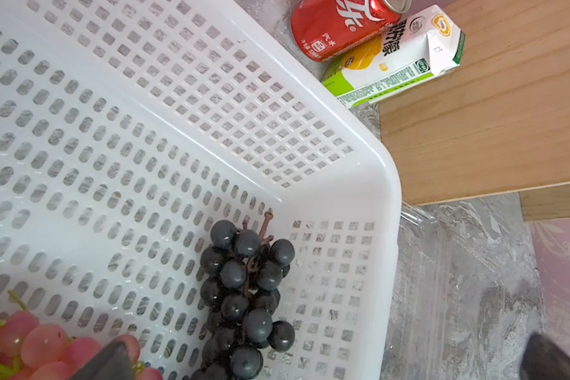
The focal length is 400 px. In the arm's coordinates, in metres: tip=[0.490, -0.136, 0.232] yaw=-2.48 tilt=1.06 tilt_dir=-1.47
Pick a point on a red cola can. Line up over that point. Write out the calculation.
Red cola can: pixel (362, 0)
Going straight down, the gripper lands at: (86, 318)
Offset right in the image: about 0.147 m
Offset up in the image: about 0.237 m
Image right, in the arm's axes = (cos(yaw), sin(yaw)) = (cos(-2.48), sin(-2.48)) = (-0.789, -0.614)
Image up, in the arm's axes = (-sin(yaw), cos(yaw)) = (0.614, -0.789)
Move = offset right * image right + offset up * image up = 0.147 * (-0.789, -0.614) + 0.237 * (0.614, -0.789) = (0.030, -0.277) m
Goal = tip + move = (0.490, -0.136) + (0.030, -0.277) = (0.520, -0.413) m
Distance to move = sqrt(0.030^2 + (-0.277)^2) = 0.279 m
Already lined up (within 0.02 m)? 0.279 >= 0.02, so no
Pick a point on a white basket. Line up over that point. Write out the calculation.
White basket: pixel (130, 118)
Going straight down, the gripper lands at: (86, 318)
Offset right in the image: about 0.005 m
Offset up in the image: about 0.123 m
Image right, in the arm's axes = (cos(yaw), sin(yaw)) = (cos(-2.48), sin(-2.48)) = (-0.789, -0.614)
Image up, in the arm's axes = (-sin(yaw), cos(yaw)) = (0.614, -0.789)
Move = offset right * image right + offset up * image up = 0.005 * (-0.789, -0.614) + 0.123 * (0.614, -0.789) = (0.072, -0.100) m
Goal = tip + move = (0.490, -0.136) + (0.072, -0.100) = (0.562, -0.236) m
Distance to move = sqrt(0.072^2 + (-0.100)^2) = 0.123 m
Already lined up (within 0.02 m)? 0.123 >= 0.02, so no
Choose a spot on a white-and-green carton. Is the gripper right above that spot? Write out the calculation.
White-and-green carton: pixel (413, 52)
Going straight down, the gripper lands at: (86, 318)
Offset right in the image: about 0.197 m
Offset up in the image: about 0.203 m
Image right, in the arm's axes = (cos(yaw), sin(yaw)) = (cos(-2.48), sin(-2.48)) = (-0.789, -0.614)
Image up, in the arm's axes = (-sin(yaw), cos(yaw)) = (0.614, -0.789)
Move = offset right * image right + offset up * image up = 0.197 * (-0.789, -0.614) + 0.203 * (0.614, -0.789) = (-0.031, -0.281) m
Goal = tip + move = (0.490, -0.136) + (-0.031, -0.281) = (0.459, -0.417) m
Distance to move = sqrt((-0.031)^2 + (-0.281)^2) = 0.283 m
Lined up (within 0.02 m)? 0.283 >= 0.02, so no
